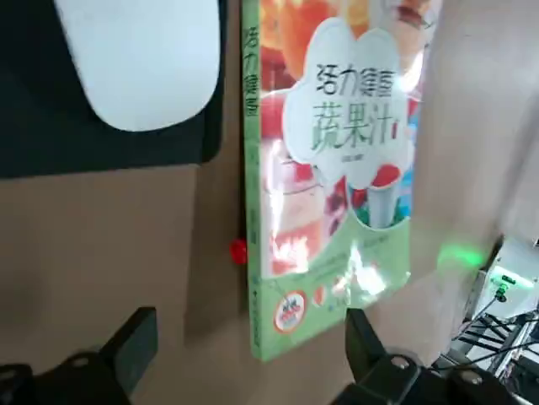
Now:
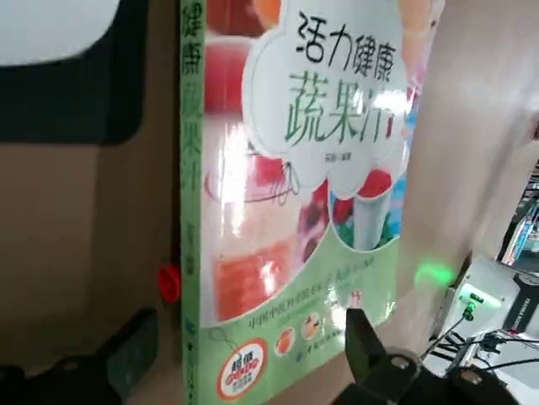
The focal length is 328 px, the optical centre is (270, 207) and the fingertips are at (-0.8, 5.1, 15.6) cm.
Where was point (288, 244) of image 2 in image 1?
[317, 223]
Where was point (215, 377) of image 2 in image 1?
[271, 314]
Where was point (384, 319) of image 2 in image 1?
[402, 286]
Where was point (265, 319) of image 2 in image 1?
[304, 277]
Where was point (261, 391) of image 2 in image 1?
[304, 329]
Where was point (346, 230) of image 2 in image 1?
[363, 213]
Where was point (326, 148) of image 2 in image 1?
[342, 152]
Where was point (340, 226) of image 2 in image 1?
[357, 210]
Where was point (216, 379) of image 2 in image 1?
[273, 316]
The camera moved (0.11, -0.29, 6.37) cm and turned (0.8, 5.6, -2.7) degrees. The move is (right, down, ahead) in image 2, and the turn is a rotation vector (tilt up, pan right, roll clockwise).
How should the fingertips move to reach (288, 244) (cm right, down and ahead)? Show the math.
Match in image 1: (317, 223)
Lens distortion: small
Corrected for the turn = (317, 223) rotated by (-0.8, -5.6, 2.7) degrees = (284, 229)
Shift in y = 229 - 244 = -15 px
Pixels from centre = 229 - 207 = 22 px
Depth = (focal length * move down - pixels from centre * move ahead) / shift = (328 * (-0.29) - 22 * 6.37) / (-15) = (-95.12 - 140.14) / (-15) = -235.26 / (-15) = 15.7 cm
Right of the camera = (x - centre x) * depth / focal length = (288 - 270) * 15.7 / 328 = 0.9 cm
Down from the camera = (y - centre y) * depth / focal length = (244 - 207) * 15.7 / 328 = 1.8 cm
From the fingertips = (right, down, depth) - fingertips = (0.9, 1.8, 15.7) - (-0.8, 5.1, 15.6) = (1.7, -3.3, 0.1) cm
Between the fingers? no
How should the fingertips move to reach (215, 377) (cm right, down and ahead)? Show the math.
Match in image 1: (271, 314)
Lens distortion: small
Corrected for the turn = (271, 314) rotated by (-0.8, -5.6, 2.7) degrees = (234, 319)
Shift in y = 319 - 377 = -58 px
Pixels from centre = 319 - 207 = 112 px
Depth = (focal length * move down - pixels from centre * move ahead) / shift = (328 * (-0.29) - 112 * 6.37) / (-58) = (-95.12 - 713.44) / (-58) = -808.56 / (-58) = 13.9 cm
Right of the camera = (x - centre x) * depth / focal length = (215 - 270) * 13.9 / 328 = -2.3 cm
Down from the camera = (y - centre y) * depth / focal length = (377 - 207) * 13.9 / 328 = 7.2 cm
From the fingertips = (right, down, depth) - fingertips = (-2.3, 7.2, 13.9) - (-0.8, 5.1, 15.6) = (-1.5, 2.1, -1.7) cm
Between the fingers? no
